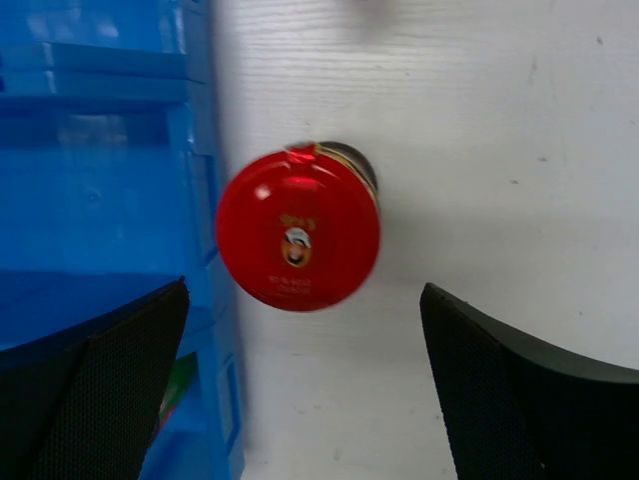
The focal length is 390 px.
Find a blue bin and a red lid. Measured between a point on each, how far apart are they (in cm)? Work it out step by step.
Blue bin: at (112, 182), depth ≈ 29.9 cm
Red lid: at (298, 217), depth ≈ 14.9 cm
Offset across the image ≈ 15.6 cm
Depth offset = 29.9 - 14.9 = 15.0 cm
Distance = sqrt(offset across the image^2 + depth offset^2) = sqrt(15.6^2 + 15.0^2) = 21.6 cm
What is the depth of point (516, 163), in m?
0.260
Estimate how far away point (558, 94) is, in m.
0.245
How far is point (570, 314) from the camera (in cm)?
28.4
